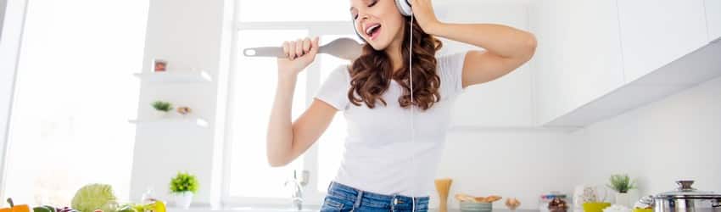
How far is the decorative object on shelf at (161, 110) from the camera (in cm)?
319.7
